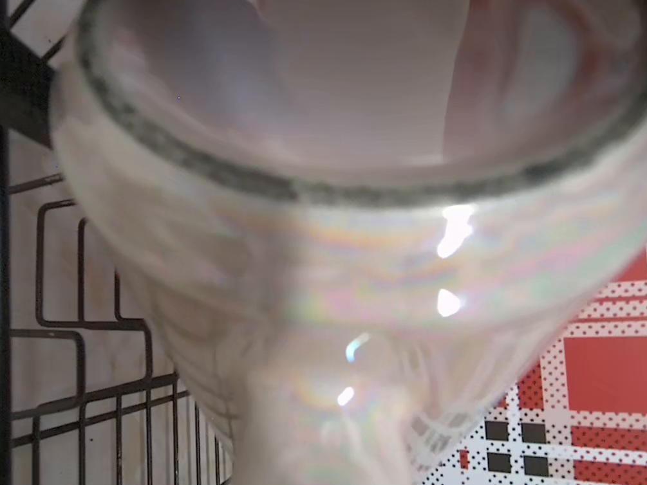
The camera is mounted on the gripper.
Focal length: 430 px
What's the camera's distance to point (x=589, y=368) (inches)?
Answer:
That's 16.6 in.
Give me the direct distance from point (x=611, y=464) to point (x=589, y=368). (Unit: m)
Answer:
About 0.085 m apart.
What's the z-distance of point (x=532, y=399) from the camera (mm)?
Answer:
Point (x=532, y=399) sits about 438 mm away.
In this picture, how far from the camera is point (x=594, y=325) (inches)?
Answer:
It's 16.7 in away.
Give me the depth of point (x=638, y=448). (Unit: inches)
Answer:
The depth is 15.8 in.
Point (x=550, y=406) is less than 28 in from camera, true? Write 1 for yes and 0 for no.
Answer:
1
